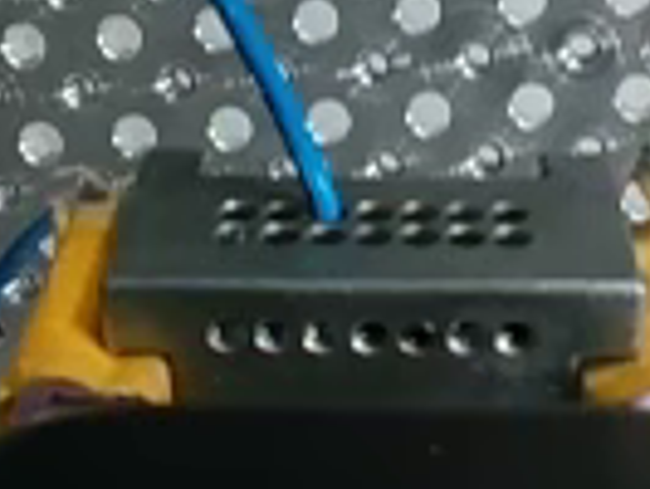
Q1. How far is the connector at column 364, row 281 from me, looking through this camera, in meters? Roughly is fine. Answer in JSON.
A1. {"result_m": 0.14}

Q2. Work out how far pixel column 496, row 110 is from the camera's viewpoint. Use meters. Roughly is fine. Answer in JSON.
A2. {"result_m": 0.31}

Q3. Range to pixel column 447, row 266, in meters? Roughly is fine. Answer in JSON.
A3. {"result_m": 0.14}

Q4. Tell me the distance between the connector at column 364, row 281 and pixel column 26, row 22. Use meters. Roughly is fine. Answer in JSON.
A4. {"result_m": 0.20}

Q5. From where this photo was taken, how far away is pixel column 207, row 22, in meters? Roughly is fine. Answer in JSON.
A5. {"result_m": 0.31}

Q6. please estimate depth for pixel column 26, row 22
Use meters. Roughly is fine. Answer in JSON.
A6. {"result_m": 0.32}

